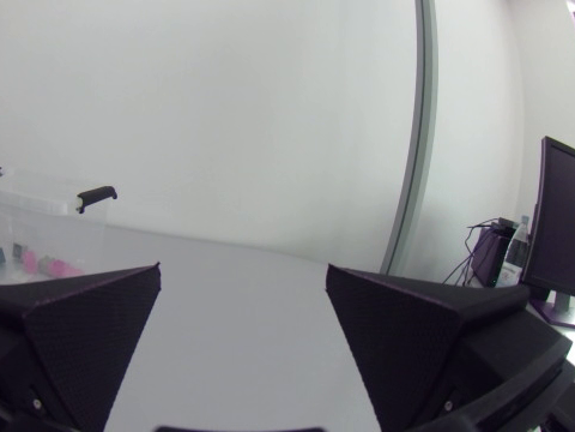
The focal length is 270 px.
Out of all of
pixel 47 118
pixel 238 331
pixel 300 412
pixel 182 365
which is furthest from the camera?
pixel 47 118

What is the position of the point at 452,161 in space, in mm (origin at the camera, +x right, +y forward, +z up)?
(754, 1055, 230)

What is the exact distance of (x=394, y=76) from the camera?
0.85 meters

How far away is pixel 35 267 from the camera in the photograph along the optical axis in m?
0.24

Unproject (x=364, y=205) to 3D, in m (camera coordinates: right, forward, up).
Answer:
(0.271, 0.927, 0.033)

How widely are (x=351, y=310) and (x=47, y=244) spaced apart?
0.35 meters

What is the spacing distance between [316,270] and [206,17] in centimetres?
80.5

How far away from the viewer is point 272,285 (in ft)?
1.94

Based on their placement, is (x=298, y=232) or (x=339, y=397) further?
(x=298, y=232)

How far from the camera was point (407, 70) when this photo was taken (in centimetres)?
86.1

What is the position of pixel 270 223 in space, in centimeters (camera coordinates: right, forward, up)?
(-5.3, 83.7, -2.4)

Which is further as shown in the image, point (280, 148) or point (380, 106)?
point (380, 106)

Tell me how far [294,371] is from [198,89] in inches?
28.14

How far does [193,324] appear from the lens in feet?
1.24

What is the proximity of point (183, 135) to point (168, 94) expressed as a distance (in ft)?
0.42

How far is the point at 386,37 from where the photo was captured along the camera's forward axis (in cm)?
80.6

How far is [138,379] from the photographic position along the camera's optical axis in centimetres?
23.5

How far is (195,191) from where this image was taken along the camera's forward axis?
2.447ft

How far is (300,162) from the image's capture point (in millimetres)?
820

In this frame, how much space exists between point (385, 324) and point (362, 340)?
0.57 inches

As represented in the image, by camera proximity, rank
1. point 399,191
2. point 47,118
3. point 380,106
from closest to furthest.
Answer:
point 47,118 → point 380,106 → point 399,191

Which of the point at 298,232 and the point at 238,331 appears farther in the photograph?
the point at 298,232

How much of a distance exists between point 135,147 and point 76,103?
248 millimetres
